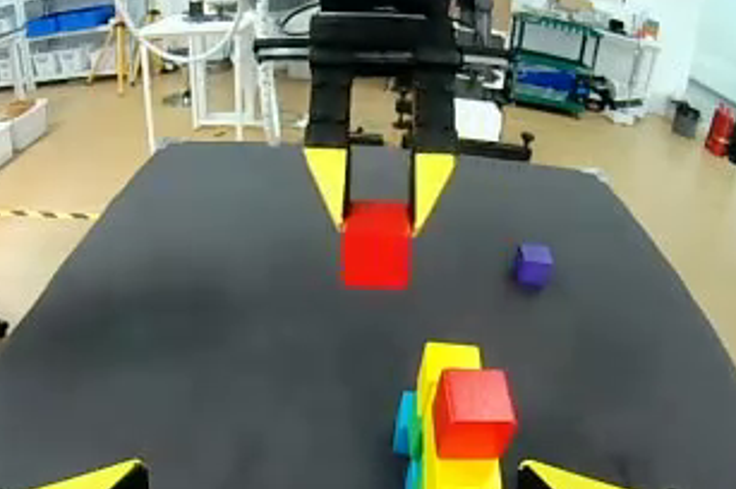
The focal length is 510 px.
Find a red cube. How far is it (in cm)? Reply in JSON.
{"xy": [471, 406], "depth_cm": 20.6}
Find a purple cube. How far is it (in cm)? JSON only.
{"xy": [535, 260], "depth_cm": 46.8}
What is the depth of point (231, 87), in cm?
334.3
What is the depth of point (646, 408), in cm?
35.6
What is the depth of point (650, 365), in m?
0.397
